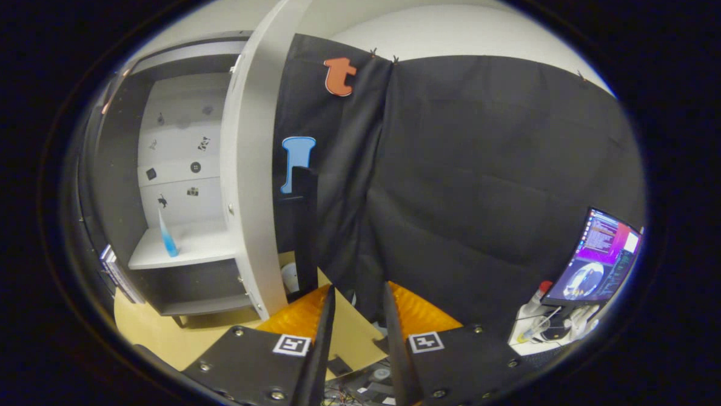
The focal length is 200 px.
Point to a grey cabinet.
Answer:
(113,189)

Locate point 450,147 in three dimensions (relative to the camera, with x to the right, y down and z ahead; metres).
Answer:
(0.320, -0.229, 0.631)

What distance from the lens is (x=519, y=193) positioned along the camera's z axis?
1.534ft

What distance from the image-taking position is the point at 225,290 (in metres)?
0.461

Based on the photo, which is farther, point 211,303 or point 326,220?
point 326,220

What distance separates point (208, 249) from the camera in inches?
15.17

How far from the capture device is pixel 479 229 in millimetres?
582

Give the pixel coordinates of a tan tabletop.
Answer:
[168,335]

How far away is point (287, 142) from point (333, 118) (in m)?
0.236

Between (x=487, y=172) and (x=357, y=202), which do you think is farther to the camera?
(x=357, y=202)

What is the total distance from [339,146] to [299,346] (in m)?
0.867

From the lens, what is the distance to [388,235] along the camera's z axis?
2.864 ft

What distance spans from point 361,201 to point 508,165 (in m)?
0.693

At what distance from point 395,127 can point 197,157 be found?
2.548ft

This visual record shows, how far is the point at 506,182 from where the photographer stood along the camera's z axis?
19.68 inches

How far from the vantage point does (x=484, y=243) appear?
56.9cm

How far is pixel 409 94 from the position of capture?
2.353ft

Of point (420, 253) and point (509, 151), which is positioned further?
point (420, 253)

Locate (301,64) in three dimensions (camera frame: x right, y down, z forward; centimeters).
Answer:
(-24.7, -67.0, 61.0)
